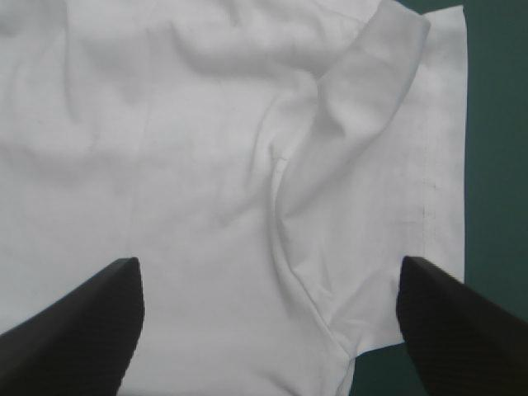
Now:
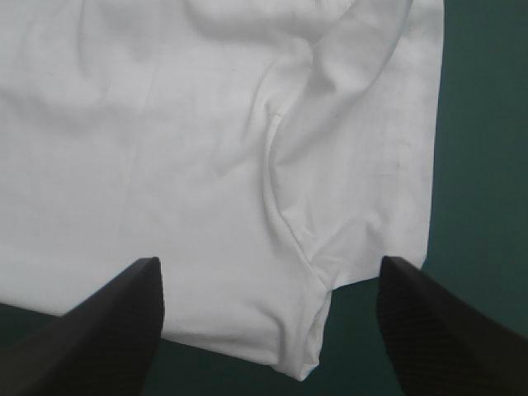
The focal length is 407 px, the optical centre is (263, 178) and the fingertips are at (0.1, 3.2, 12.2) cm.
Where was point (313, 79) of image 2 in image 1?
[320, 119]
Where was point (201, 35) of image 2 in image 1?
[195, 71]
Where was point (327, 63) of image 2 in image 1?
[334, 104]
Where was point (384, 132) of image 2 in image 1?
[405, 173]
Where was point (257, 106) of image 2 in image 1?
[260, 149]
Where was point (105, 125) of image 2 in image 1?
[98, 175]
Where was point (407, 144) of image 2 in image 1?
[433, 185]
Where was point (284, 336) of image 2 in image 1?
out of view
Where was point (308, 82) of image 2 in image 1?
[315, 121]
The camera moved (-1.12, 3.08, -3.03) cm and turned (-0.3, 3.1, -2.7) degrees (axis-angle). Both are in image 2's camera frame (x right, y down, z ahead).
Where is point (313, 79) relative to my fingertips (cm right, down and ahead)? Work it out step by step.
In image 1: (320, 119)
Lens distortion: small
Without the rotation = (320, 119) rotated by (0.3, -3.1, 2.7) degrees = (300, 119)
Shift in y = 119 − 79 = 40 px
Pixels from centre = 119 − 178 = -59 px
Depth = (focal length × move down − pixels from centre × move ahead) ÷ shift = (407 × 3.08 − (-59) × (-3.03)) ÷ 40 = (1253.56 − 178.77) ÷ 40 = 1074.79 ÷ 40 = 26.9 cm
Right of the camera = (x − centre x) × depth ÷ focal length = (313 − 263) × 26.9 ÷ 407 = 3.3 cm
Down from the camera = (y − centre y) × depth ÷ focal length = (79 − 178) × 26.9 ÷ 407 = -6.5 cm
From the fingertips = (right, down, depth) − fingertips = (3.3, -6.5, 26.9) − (0.1, 3.2, 12.2) = (3.2, -9.7, 14.7) cm
Would the fingertips close on that exact spot? no
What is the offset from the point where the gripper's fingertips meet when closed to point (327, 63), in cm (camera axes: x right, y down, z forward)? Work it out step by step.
In image 1: (334, 104)
Lens distortion: small
Without the rotation = (334, 104) rotated by (0.3, -3.1, 2.7) degrees = (315, 105)
Shift in y = 105 − 63 = 42 px
Pixels from centre = 105 − 178 = -73 px
Depth = (focal length × move down − pixels from centre × move ahead) ÷ shift = (407 × 3.08 − (-73) × (-3.03)) ÷ 42 = (1253.56 − 221.19) ÷ 42 = 1032.37 ÷ 42 = 24.6 cm
Right of the camera = (x − centre x) × depth ÷ focal length = (327 − 263) × 24.6 ÷ 407 = 3.9 cm
Down from the camera = (y − centre y) × depth ÷ focal length = (63 − 178) × 24.6 ÷ 407 = -7.0 cm
From the fingertips = (right, down, depth) − fingertips = (3.9, -7.0, 24.6) − (0.1, 3.2, 12.2) = (3.8, -10.2, 12.4) cm
Would the fingertips close on that exact spot? no
